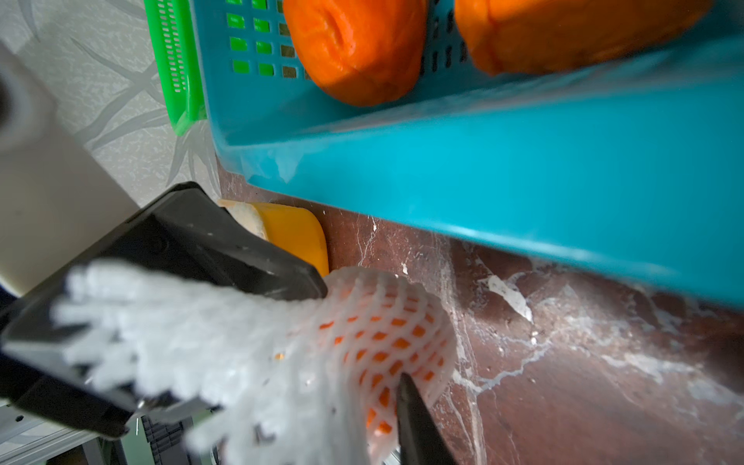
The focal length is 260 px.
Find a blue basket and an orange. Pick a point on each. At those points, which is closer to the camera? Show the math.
Blue basket: at (569, 194), depth ~ 2.8 cm
Orange: at (357, 41), depth ~ 11.3 cm
Depths: 2.8 < 11.3
Answer: blue basket
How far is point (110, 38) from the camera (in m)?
0.559
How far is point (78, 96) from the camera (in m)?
0.543
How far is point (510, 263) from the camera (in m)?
0.135
